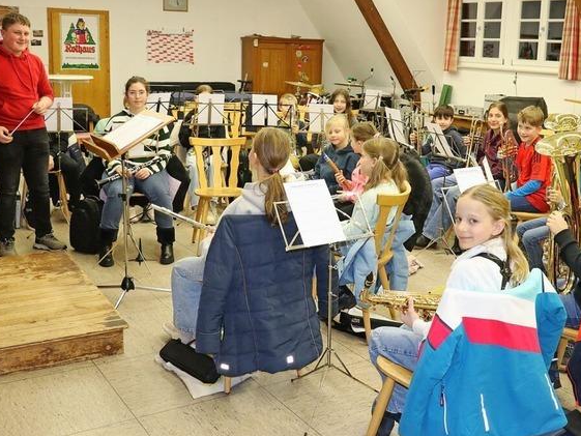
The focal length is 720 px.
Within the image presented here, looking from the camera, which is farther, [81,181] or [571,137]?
[81,181]

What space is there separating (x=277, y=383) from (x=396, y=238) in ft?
3.94

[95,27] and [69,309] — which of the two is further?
[95,27]

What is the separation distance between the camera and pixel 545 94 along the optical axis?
915 cm

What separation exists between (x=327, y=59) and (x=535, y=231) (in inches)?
385

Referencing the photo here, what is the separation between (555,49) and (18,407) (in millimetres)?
8122

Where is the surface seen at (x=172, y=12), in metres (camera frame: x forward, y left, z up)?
(12.25, 2.00, 3.48)

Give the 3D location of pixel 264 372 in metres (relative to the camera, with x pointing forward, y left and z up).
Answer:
(3.33, 0.12, -0.71)

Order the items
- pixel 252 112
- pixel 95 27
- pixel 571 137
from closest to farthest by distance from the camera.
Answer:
1. pixel 571 137
2. pixel 252 112
3. pixel 95 27

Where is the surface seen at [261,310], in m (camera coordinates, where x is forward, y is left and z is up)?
(3.02, 0.12, -0.38)

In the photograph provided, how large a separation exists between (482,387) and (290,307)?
3.80ft

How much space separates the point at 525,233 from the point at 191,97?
5.10 metres

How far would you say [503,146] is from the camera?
5795 mm

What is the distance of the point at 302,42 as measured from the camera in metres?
13.0

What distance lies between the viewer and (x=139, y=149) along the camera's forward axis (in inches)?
203

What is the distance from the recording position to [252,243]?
2.99 metres

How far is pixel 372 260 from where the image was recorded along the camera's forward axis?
12.3ft

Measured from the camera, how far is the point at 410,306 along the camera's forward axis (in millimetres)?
2527

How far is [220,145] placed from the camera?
550cm

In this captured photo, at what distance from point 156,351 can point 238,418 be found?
82 centimetres

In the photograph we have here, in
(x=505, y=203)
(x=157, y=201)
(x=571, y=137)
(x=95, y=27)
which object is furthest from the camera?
(x=95, y=27)

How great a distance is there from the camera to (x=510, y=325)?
6.74ft

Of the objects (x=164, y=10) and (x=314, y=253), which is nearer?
(x=314, y=253)
